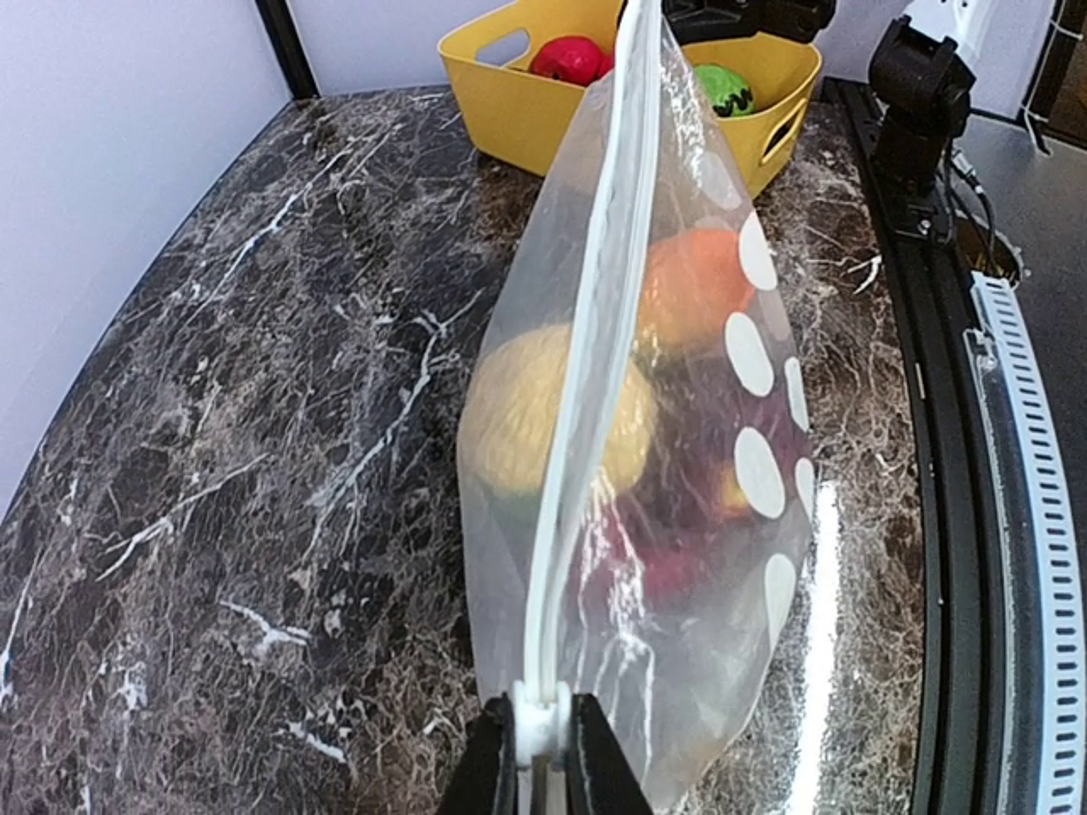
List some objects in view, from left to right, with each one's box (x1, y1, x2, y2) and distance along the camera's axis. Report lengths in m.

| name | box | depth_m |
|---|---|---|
| yellow plastic basket | [438, 0, 822, 197] | 0.435 |
| red fruit | [530, 36, 605, 87] | 0.503 |
| orange fruit | [637, 229, 754, 355] | 0.164 |
| green fruit | [695, 65, 754, 117] | 0.432 |

